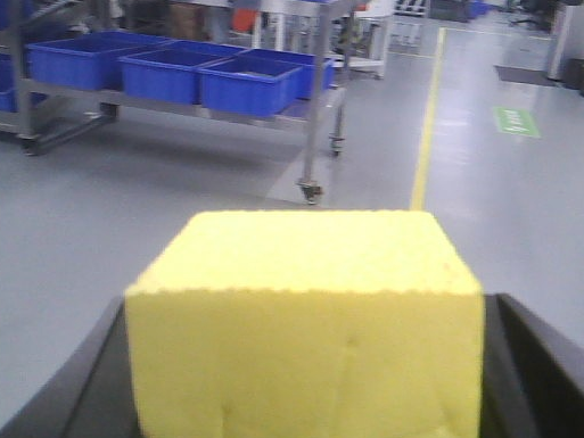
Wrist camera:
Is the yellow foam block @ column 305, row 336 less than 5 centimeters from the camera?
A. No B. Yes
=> A
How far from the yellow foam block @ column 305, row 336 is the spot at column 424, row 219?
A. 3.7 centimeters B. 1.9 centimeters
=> A
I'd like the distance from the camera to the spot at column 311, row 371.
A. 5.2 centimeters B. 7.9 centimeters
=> B
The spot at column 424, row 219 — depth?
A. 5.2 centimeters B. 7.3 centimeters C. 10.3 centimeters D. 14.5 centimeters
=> C
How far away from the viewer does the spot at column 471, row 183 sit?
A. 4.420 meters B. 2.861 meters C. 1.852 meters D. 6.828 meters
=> B
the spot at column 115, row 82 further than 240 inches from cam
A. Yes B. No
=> B
